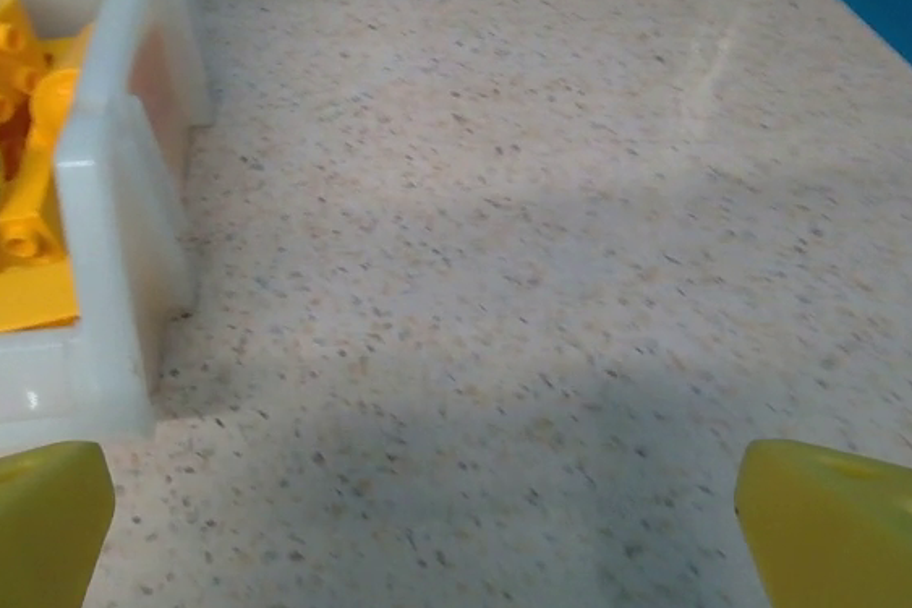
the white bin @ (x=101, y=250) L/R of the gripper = left
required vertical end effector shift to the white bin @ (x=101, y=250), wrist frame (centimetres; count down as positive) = -0.9
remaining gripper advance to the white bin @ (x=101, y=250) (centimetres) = 5.3
